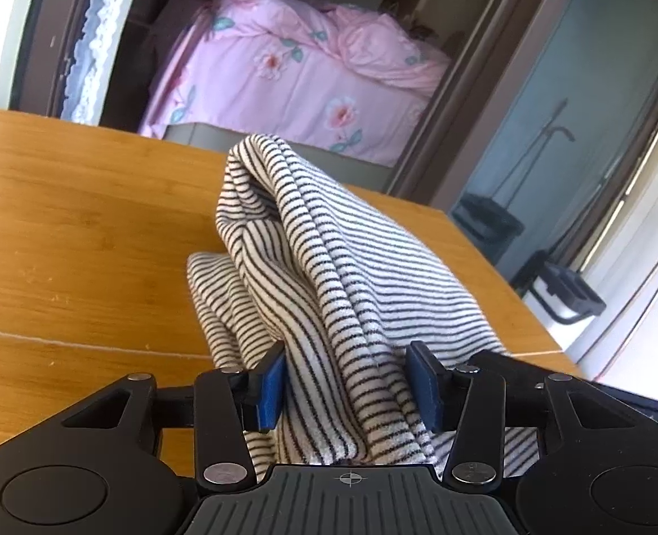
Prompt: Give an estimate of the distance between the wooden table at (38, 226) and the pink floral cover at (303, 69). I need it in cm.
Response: 113.1

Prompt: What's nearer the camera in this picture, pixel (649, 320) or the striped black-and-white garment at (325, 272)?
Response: striped black-and-white garment at (325, 272)

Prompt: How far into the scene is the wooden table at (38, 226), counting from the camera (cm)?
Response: 22.2

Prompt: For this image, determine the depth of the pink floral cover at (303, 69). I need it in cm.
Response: 118.8

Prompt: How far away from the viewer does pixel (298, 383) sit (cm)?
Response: 13.4

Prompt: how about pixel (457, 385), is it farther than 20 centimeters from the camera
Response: nope

